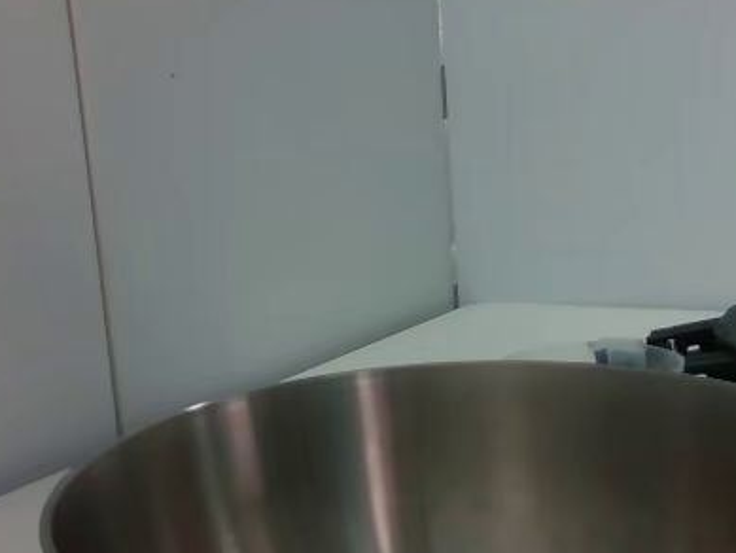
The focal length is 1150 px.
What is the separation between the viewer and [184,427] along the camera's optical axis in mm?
372

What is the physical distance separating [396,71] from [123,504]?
641 millimetres

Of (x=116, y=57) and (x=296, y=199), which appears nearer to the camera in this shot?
(x=116, y=57)

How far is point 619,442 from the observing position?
39.4 cm

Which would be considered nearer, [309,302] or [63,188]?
[63,188]

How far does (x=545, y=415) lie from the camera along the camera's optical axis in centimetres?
41.0

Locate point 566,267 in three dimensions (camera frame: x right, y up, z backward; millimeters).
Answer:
(163, 7, -965)

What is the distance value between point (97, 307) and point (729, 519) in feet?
1.336

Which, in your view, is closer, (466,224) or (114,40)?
(114,40)

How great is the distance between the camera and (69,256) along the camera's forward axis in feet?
2.101

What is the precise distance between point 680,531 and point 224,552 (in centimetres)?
14.5

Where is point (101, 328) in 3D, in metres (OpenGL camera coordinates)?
(-0.155, -0.030, -0.660)

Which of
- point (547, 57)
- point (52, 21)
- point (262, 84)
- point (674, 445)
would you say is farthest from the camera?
point (547, 57)

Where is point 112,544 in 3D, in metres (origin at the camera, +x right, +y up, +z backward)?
(-0.074, -0.077, -0.327)

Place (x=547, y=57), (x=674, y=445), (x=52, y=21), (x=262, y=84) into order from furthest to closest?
(x=547, y=57)
(x=262, y=84)
(x=52, y=21)
(x=674, y=445)

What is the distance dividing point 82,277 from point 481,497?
1.061 ft

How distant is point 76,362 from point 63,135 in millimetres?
128

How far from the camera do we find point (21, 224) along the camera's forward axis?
61.2cm

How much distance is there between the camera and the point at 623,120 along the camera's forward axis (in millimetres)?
916

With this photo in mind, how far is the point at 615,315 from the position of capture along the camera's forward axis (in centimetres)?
92.1

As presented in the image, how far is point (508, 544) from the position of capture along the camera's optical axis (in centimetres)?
40.3

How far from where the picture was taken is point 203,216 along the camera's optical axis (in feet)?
2.410

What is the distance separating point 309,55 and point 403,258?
7.67 inches
